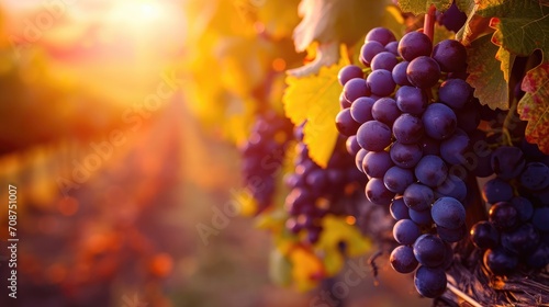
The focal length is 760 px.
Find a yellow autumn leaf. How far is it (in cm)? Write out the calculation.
Position in the image: (316, 109)
Endpoints: (318, 165), (321, 68)
Apparent span = √((321 - 318)² + (165 - 68)²) = 97 px
True span ≈ 6.2 cm
Depth = focal length × true span / apparent span = 760 × 6.2 / 97 = 48.6 cm
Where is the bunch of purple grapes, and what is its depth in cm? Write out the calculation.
Position in the image: (415, 144)
Endpoints: (387, 30), (437, 295)
Apparent span = √((437 - 387)² + (295 - 30)²) = 270 px
True span ≈ 14.0 cm
Depth = focal length × true span / apparent span = 760 × 14.0 / 270 = 39.4 cm
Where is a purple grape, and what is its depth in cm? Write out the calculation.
Position in the image: (373, 136)
Endpoints: (357, 135), (391, 136)
Apparent span = √((391 - 357)² + (136 - 135)²) = 34 px
True span ≈ 1.8 cm
Depth = focal length × true span / apparent span = 760 × 1.8 / 34 = 40.2 cm
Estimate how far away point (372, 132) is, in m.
0.392
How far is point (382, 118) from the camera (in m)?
0.395
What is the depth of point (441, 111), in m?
0.384
